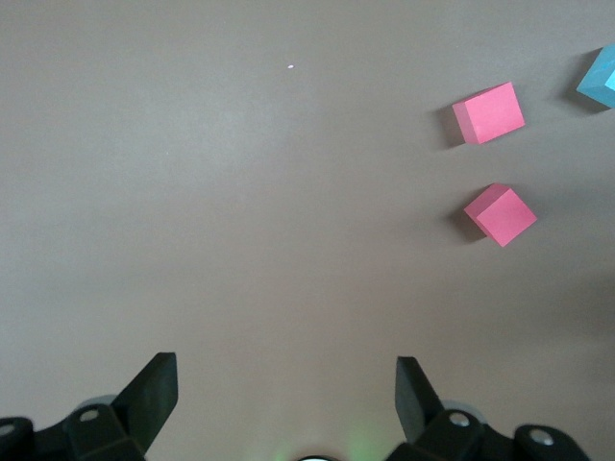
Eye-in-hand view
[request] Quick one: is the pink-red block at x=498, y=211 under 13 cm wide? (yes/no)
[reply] Yes
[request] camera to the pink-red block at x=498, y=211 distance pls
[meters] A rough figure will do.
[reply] About 0.51 m from the camera.
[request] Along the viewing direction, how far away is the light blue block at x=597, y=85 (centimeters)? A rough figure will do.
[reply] Depth: 47 cm.
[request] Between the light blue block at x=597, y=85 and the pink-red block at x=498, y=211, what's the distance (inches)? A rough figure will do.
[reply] That's roughly 8 in.
